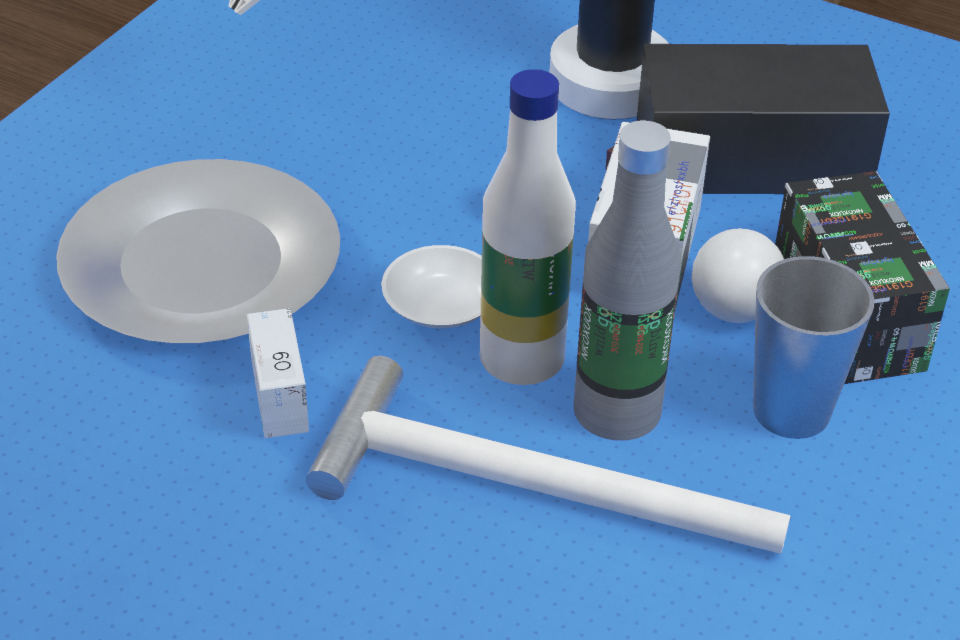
Need depth of the box at <878, 255> from the camera. Use centimeters. A rough figure will do. Write numbers in words. One hundred sixteen centimetres
Tell me which of the bottle at <527, 242> and the plate at <197, 250> sits nearer to the lens. The bottle
What's the depth of the bowl at <435, 286> in this frame? Use centimeters. A rough figure will do. Write numbers in words. One hundred twenty-five centimetres
Report the depth value at point <719, 259>. Use centimeters. A rough figure will do. Write numbers in words. One hundred nineteen centimetres
Can you tell how far point <618, 14> is from the camera? Use centimeters. A rough figure will do. Write numbers in words. One hundred thirty-six centimetres
